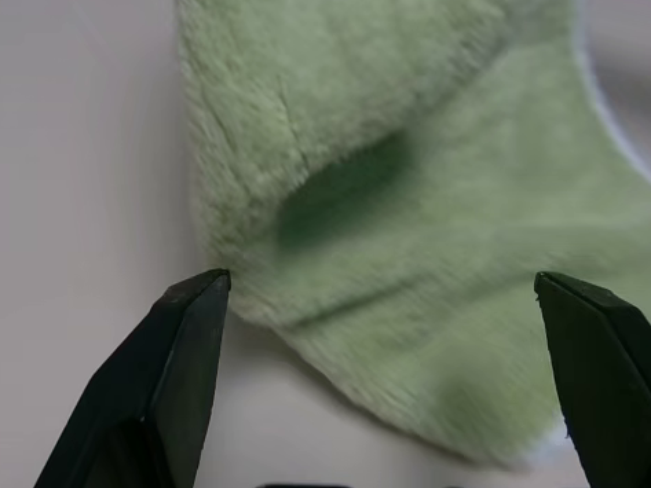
[INFO] farther from lens, pixel [410, 400] or pixel [186, 355]: Pixel [410, 400].
[INFO] pixel [94, 327] distance from viewpoint: 183 mm.
[INFO] more distant of pixel [106, 480] / pixel [472, 455]: Pixel [472, 455].
